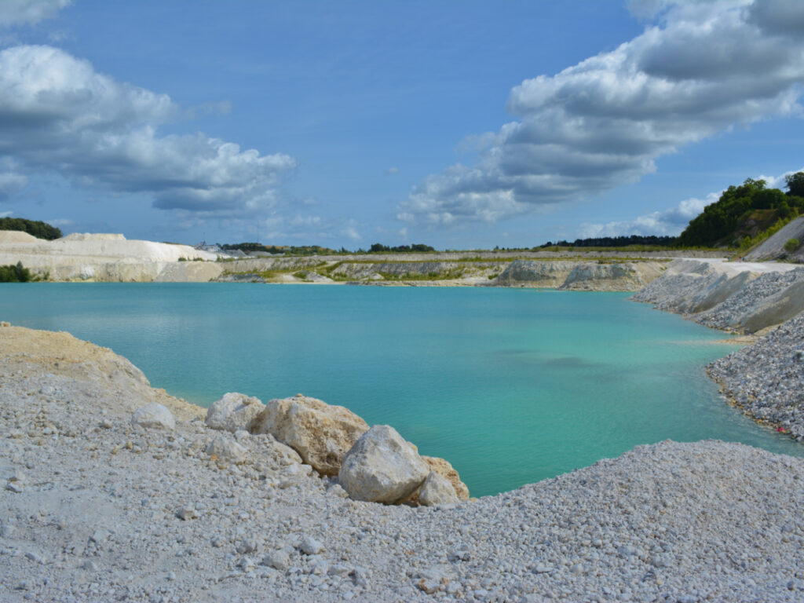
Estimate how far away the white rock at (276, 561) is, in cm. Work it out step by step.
Endpoints: (262, 560), (289, 560)
True span ≈ 24.0 cm
Span in the image = 289 - 262 = 27 px
Focal length ≈ 550 px
Distance = focal length * true span / span in the image = 550 * 24.0 / 27 = 488.9 cm
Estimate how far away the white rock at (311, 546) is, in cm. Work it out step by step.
Endpoints: (298, 547), (324, 547)
True span ≈ 23.5 cm
Span in the image = 324 - 298 = 26 px
Distance = focal length * true span / span in the image = 550 * 23.5 / 26 = 497.1 cm
